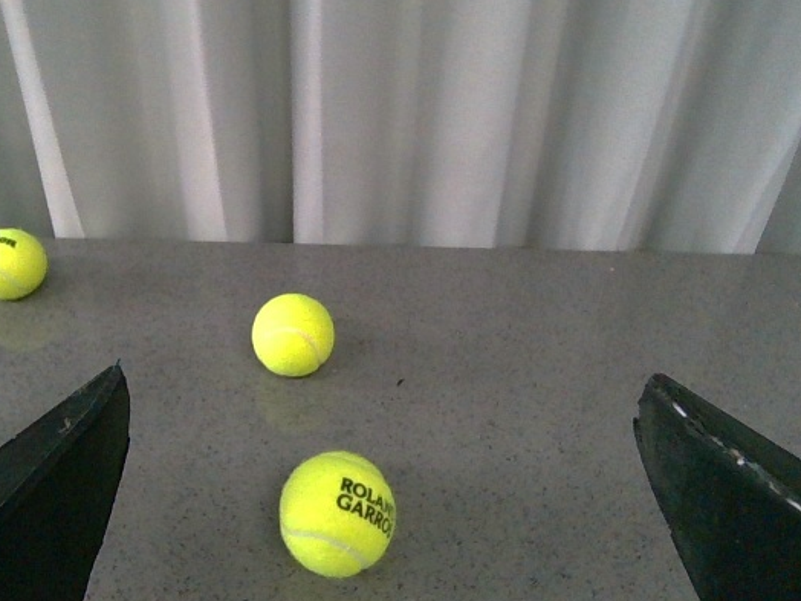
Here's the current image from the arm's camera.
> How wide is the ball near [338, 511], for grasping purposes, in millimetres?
66 mm
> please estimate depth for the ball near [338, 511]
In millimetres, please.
331 mm
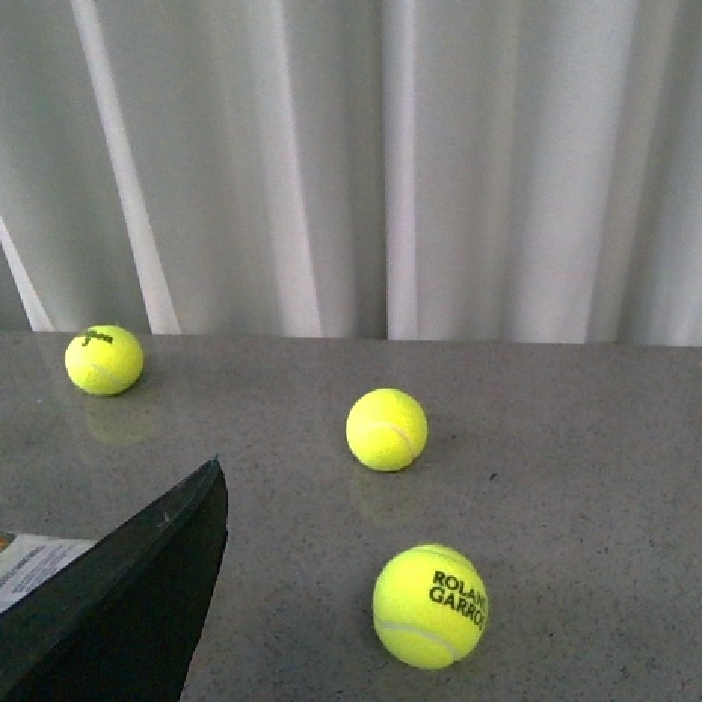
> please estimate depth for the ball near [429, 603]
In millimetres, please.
332 mm
